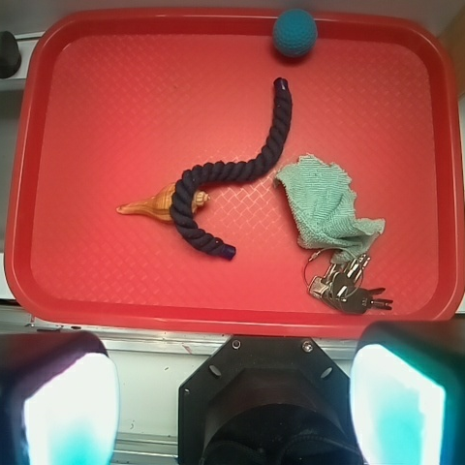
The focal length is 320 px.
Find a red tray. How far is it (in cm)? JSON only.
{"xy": [121, 77], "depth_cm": 31.4}
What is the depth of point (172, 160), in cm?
30.2
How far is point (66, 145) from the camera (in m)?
0.309
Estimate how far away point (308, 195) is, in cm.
27.2
